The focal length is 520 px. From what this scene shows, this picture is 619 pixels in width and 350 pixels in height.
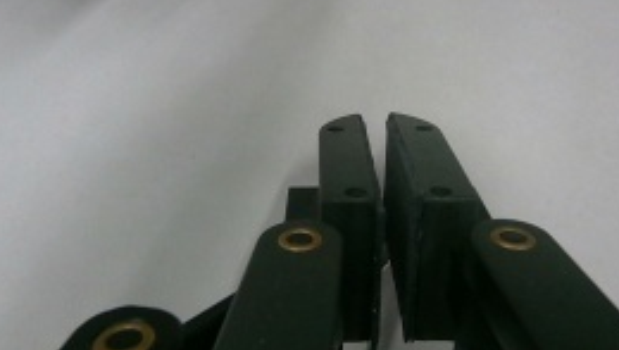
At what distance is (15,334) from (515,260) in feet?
0.305

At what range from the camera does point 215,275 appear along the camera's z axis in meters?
0.105

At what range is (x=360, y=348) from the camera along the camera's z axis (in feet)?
0.299

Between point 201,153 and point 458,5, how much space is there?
75 millimetres

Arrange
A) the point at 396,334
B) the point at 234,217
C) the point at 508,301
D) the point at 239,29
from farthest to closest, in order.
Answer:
the point at 239,29 → the point at 234,217 → the point at 396,334 → the point at 508,301

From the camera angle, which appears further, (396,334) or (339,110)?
(339,110)

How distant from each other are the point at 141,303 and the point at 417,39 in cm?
8.8

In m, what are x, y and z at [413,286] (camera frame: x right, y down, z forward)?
(0.017, 0.018, 0.081)

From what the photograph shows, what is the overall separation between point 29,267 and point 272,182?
52 mm

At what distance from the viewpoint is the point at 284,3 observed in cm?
13.4

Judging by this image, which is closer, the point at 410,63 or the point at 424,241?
the point at 424,241

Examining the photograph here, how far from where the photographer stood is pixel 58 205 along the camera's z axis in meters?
0.113

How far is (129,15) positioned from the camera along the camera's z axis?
0.134 meters

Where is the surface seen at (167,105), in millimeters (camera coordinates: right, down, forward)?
(-33, -16, 122)

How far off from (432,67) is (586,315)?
0.078 metres

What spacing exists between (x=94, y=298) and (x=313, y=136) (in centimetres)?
5.6

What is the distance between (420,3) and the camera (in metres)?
0.132

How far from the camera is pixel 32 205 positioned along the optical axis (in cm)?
11.3

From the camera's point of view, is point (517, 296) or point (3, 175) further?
point (3, 175)

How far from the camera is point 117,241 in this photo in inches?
4.29

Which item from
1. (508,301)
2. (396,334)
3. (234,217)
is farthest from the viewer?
(234,217)

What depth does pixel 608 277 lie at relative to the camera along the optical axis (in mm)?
101

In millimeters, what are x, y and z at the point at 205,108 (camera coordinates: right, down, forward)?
(-24, -15, 122)
